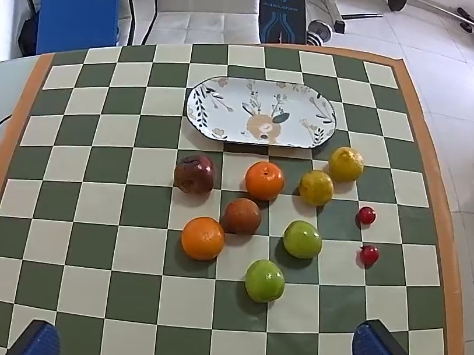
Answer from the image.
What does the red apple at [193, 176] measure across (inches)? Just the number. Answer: 2.5
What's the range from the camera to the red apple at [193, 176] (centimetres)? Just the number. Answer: 53.7
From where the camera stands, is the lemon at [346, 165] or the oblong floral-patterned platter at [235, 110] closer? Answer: lemon
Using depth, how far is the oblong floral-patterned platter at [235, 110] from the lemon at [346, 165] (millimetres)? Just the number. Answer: 230
